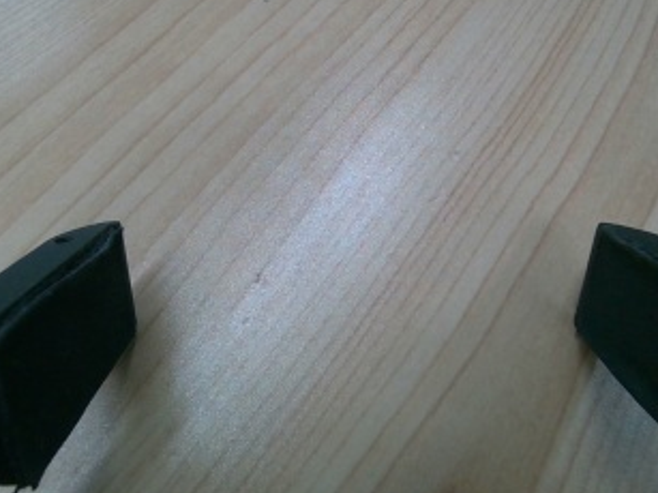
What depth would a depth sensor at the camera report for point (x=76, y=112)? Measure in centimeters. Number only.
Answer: 11.8
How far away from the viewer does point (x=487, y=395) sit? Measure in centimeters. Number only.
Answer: 9.4
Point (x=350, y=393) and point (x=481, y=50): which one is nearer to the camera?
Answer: point (x=350, y=393)
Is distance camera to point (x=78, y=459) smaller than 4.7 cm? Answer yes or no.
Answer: no
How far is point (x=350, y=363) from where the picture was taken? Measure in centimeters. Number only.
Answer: 9.6
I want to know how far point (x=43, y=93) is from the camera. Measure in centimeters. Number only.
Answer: 12.1
